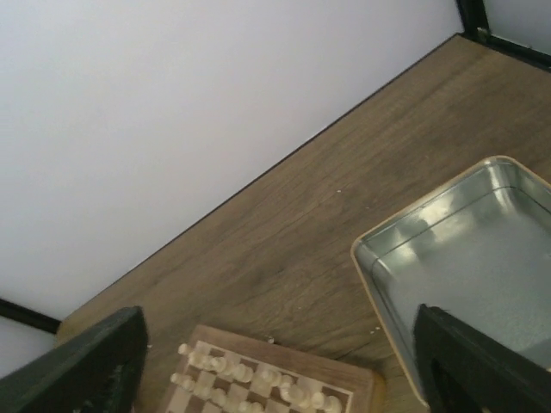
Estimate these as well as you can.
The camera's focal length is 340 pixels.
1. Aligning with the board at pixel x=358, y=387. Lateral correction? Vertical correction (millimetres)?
Shift 77 millimetres to the right and 217 millimetres down.
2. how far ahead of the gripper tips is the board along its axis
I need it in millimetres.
142 millimetres forward.
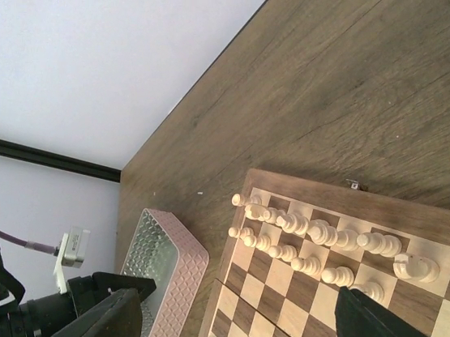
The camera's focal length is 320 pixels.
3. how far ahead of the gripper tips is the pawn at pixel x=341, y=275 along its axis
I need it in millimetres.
126 millimetres forward.
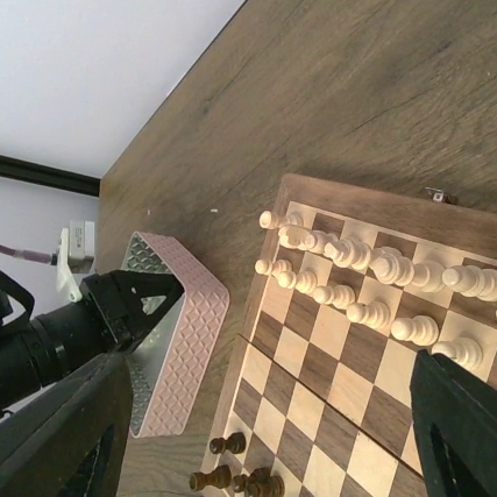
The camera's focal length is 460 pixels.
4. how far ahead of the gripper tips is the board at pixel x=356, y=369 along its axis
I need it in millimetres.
147 millimetres forward.
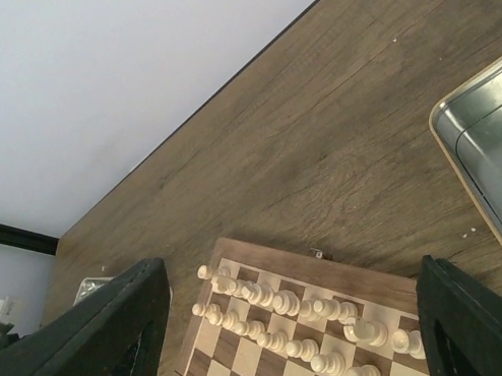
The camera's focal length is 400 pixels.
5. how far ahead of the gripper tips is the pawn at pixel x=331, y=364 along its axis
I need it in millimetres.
122 millimetres forward.
